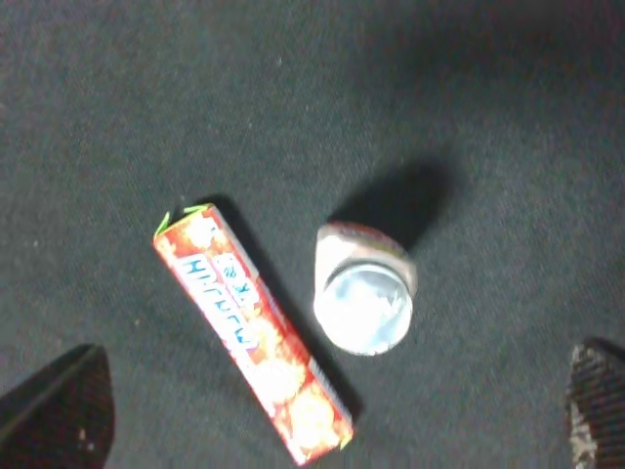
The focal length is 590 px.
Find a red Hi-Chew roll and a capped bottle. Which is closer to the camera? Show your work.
Red Hi-Chew roll: pixel (256, 342), depth ≈ 26.7 cm
Capped bottle: pixel (363, 298), depth ≈ 19.6 cm
Depths: 19.6 < 26.7
Closer: capped bottle
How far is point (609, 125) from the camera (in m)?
0.265
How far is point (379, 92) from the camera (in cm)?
26.5
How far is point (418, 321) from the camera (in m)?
0.283
